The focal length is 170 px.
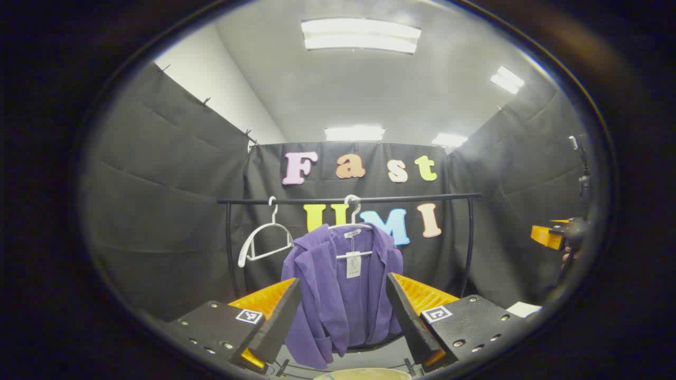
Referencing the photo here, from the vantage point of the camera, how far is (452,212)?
1038mm

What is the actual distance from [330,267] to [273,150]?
1403 millimetres

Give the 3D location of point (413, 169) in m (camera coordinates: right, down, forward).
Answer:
(0.621, -0.220, 1.270)

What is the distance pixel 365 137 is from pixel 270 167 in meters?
2.181

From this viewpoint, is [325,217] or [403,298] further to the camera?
[325,217]

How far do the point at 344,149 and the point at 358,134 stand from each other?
1.762 m

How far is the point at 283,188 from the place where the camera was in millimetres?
1347

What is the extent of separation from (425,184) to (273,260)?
1.335 meters

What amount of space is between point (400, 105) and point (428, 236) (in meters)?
2.266

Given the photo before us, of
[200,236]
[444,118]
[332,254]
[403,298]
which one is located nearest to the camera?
[403,298]

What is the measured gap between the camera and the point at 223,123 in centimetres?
114.0

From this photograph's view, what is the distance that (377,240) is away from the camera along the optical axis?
0.534 m

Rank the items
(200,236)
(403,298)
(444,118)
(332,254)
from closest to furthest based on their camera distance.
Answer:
(403,298), (332,254), (200,236), (444,118)

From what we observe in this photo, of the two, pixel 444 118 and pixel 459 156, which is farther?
pixel 444 118

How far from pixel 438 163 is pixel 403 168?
323 millimetres

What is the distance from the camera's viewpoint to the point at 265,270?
1.033m

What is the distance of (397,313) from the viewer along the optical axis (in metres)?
0.088

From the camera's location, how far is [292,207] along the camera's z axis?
1.282 m

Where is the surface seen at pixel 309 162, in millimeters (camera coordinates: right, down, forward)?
(-243, -301, 1427)

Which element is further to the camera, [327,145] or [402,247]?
[327,145]

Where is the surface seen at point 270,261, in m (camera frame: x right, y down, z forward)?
(-0.479, 0.557, 1.057)

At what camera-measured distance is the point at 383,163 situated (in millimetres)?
1368

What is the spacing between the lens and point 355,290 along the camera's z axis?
49.1 centimetres
